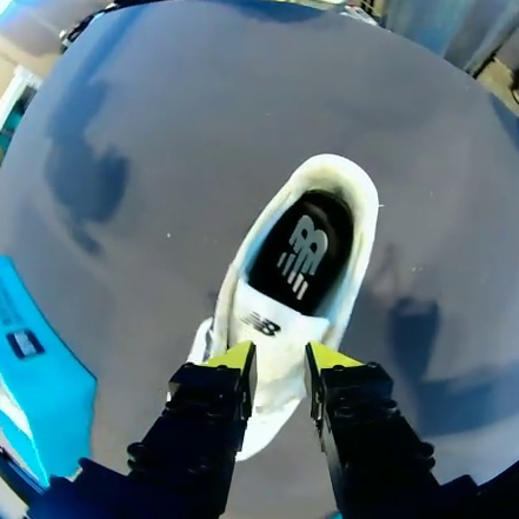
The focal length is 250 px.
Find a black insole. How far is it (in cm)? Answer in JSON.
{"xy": [305, 252], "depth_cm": 18.7}
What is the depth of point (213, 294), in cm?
23.3
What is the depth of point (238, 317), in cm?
12.3
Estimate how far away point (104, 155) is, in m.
0.259
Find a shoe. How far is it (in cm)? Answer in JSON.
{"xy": [295, 273], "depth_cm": 18.7}
